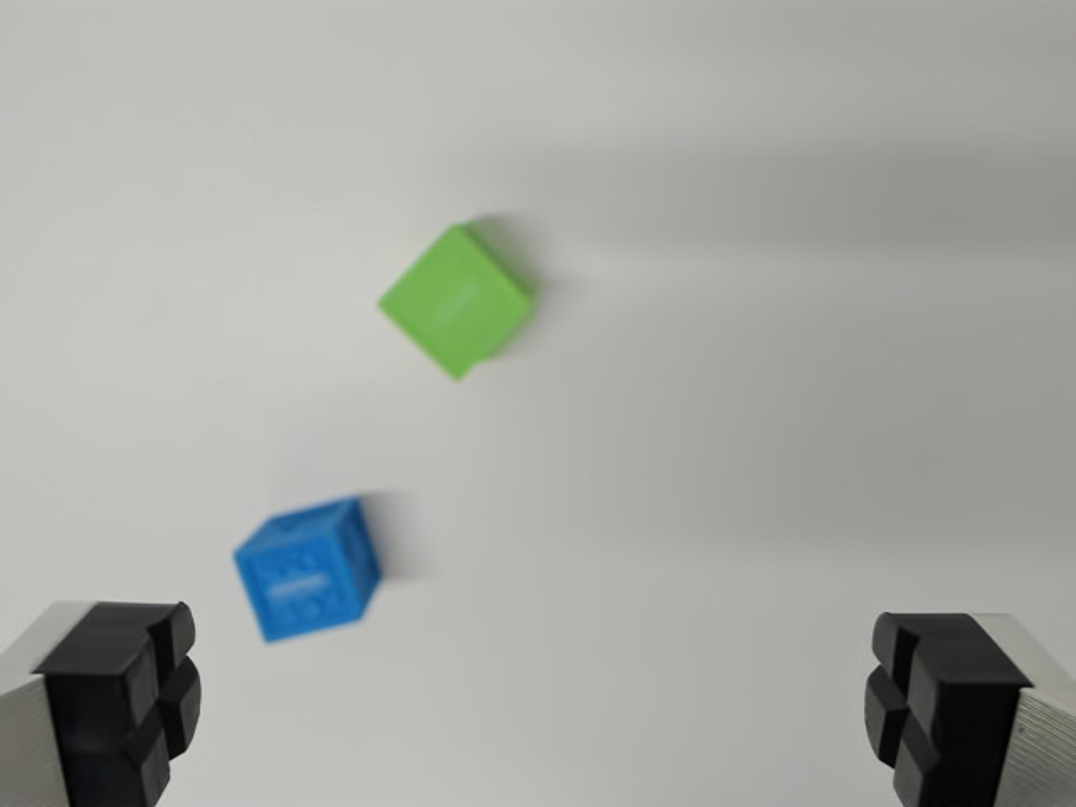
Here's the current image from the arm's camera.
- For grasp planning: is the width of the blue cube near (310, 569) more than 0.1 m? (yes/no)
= no
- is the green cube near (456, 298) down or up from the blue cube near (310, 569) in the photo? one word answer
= up
